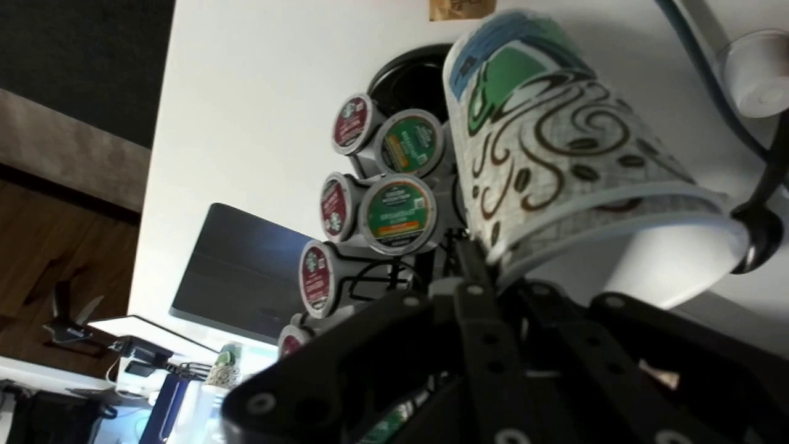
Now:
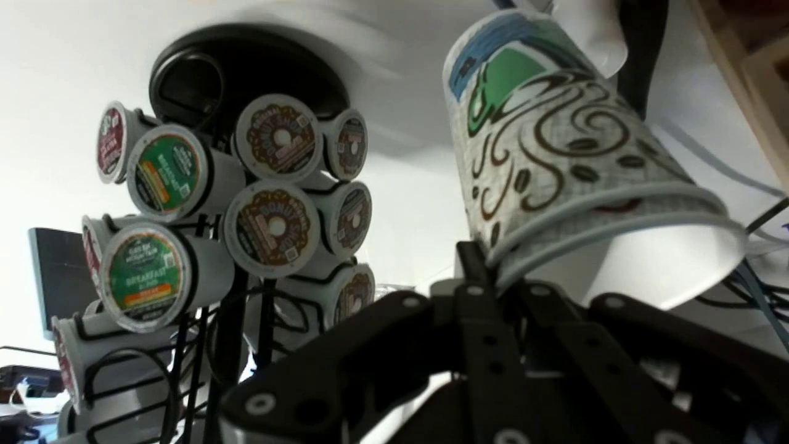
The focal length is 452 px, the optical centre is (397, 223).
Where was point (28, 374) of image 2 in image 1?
[140, 347]
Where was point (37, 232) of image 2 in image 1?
[216, 207]
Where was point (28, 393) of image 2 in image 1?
[126, 368]
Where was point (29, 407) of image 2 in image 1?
[119, 384]
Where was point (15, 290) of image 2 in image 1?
[170, 260]
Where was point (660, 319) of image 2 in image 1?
on the gripper
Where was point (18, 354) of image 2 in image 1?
[140, 325]
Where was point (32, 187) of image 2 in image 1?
[234, 166]
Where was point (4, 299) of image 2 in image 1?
[158, 267]
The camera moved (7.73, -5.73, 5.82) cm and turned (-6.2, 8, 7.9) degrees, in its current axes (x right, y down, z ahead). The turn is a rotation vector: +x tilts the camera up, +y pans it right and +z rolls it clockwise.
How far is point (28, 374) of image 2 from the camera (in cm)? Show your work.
In image 1: (140, 347)
Lens distortion: small
Without the rotation = (140, 347) rotated by (6.2, -8, -7.9) degrees = (76, 345)
Disparity in x = 76 - 28 = 48 px
Pixels from centre = 76 - 397 = -321 px
Depth = (focal length × move right - pixels from centre × move ahead) / disparity = (452 × 7.73 - (-321) × 5.82) / 48 = (3493.96 - (-1868.22)) / 48 = 5362.18 / 48 = 111.7 cm
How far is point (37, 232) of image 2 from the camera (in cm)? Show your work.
In image 1: (216, 207)
Lens distortion: small
Without the rotation = (216, 207) rotated by (6.2, -8, -7.9) degrees = (132, 187)
Disparity in x = 132 - 37 = 95 px
Pixels from centre = 132 - 397 = -265 px
Depth = (focal length × move right - pixels from centre × move ahead) / disparity = (452 × 7.73 - (-265) × 5.82) / 95 = (3493.96 - (-1542.3)) / 95 = 5036.26 / 95 = 53.0 cm
